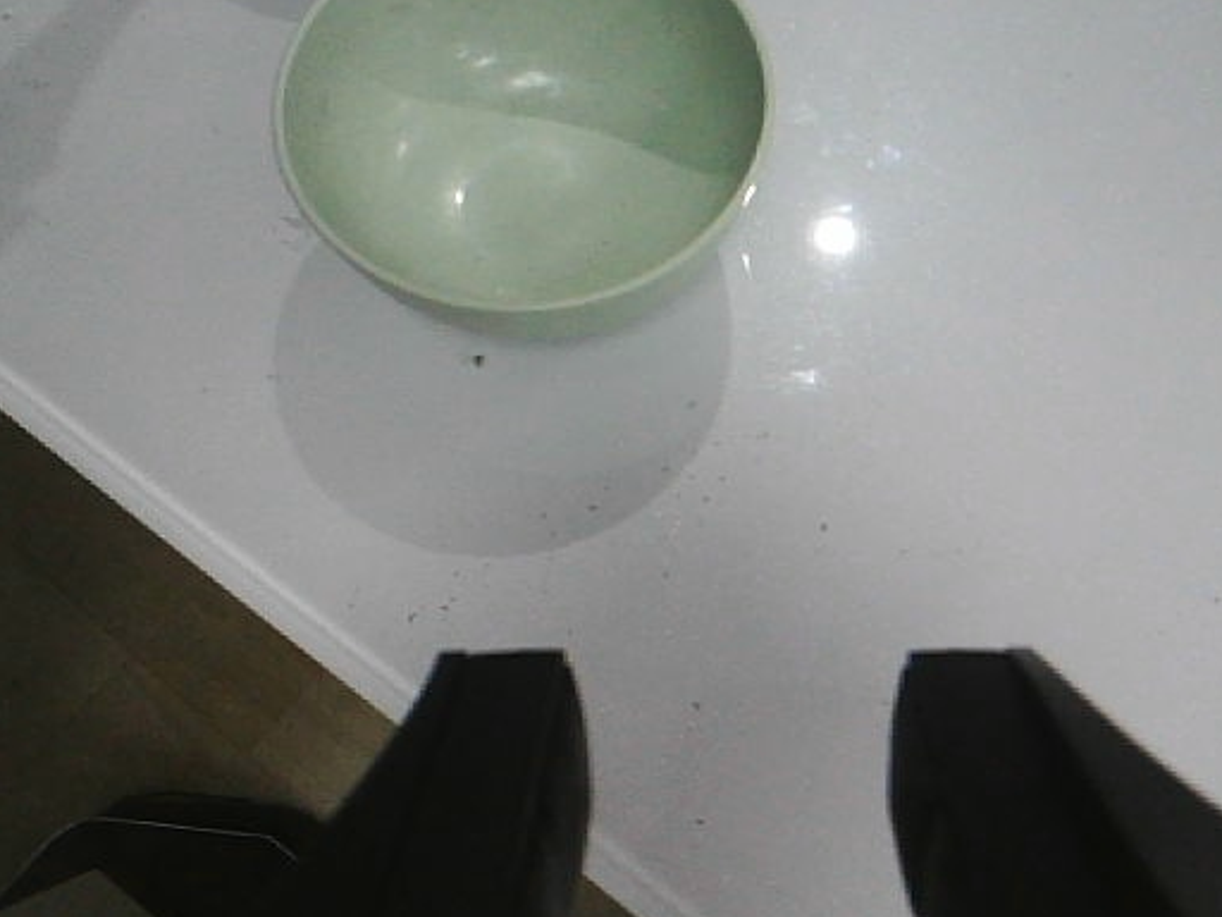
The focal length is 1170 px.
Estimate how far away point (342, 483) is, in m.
0.334
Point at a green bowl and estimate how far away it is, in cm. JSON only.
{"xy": [519, 111], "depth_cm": 37.0}
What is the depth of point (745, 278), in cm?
36.5
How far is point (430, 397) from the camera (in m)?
0.345
